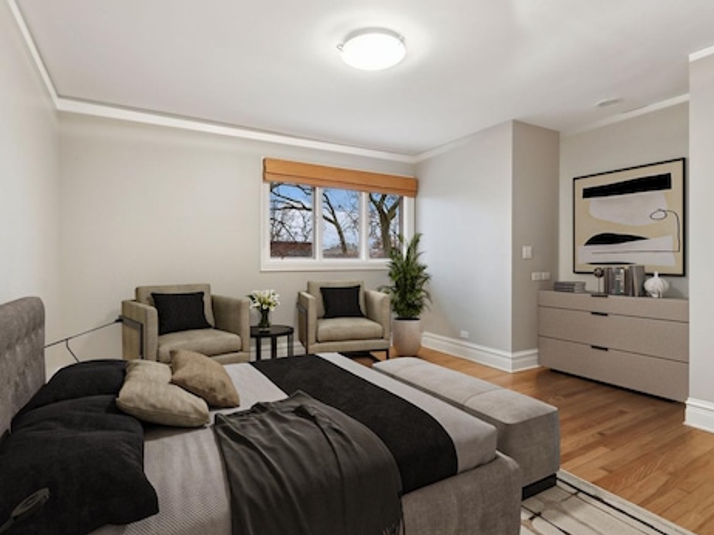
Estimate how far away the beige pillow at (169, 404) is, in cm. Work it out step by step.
Endpoints: (116, 397), (210, 414)
True span ≈ 37.3 cm
Apparent span = √((210 - 116)² + (414 - 397)²) = 96 px
Focal length ≈ 400 px
Depth = focal length × true span / apparent span = 400 × 37.3 / 96 = 155.4 cm
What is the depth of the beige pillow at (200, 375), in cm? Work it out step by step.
Endpoints: (170, 356), (240, 402)
True span ≈ 37.4 cm
Apparent span = √((240 - 170)² + (402 - 356)²) = 84 px
Depth = focal length × true span / apparent span = 400 × 37.4 / 84 = 178.1 cm
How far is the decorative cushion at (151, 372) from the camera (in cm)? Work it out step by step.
Endpoints: (125, 368), (171, 372)
True span ≈ 21.4 cm
Apparent span = √((171 - 125)² + (372 - 368)²) = 46 px
Depth = focal length × true span / apparent span = 400 × 21.4 / 46 = 186.1 cm
